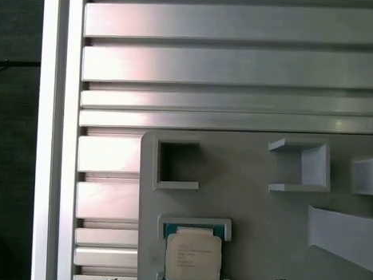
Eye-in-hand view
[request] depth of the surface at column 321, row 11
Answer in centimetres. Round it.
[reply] 29
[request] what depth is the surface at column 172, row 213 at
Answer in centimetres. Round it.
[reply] 26
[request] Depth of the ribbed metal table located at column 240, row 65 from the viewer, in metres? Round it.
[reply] 0.28
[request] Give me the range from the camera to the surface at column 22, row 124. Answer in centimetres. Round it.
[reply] 113
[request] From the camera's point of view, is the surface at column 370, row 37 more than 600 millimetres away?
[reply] no
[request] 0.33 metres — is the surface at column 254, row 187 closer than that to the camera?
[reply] yes
